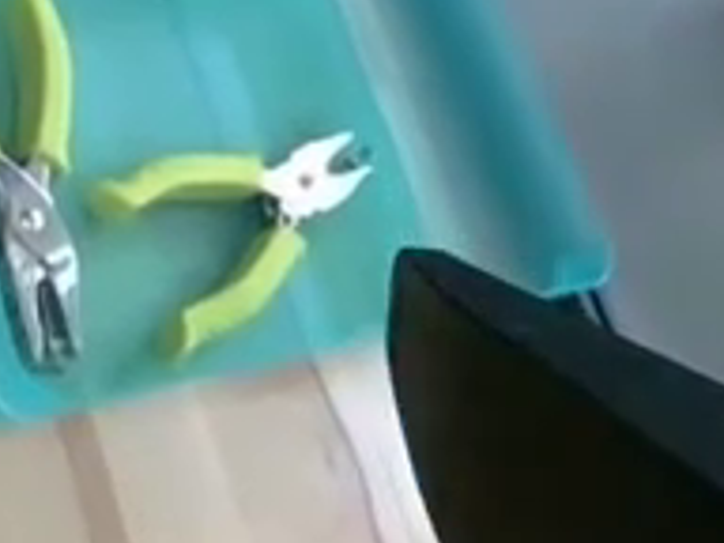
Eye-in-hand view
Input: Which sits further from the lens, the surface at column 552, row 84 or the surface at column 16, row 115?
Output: The surface at column 552, row 84
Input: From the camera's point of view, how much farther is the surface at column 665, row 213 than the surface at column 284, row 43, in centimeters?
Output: 177.1 cm
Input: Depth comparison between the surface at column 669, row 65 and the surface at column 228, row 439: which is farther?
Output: The surface at column 669, row 65
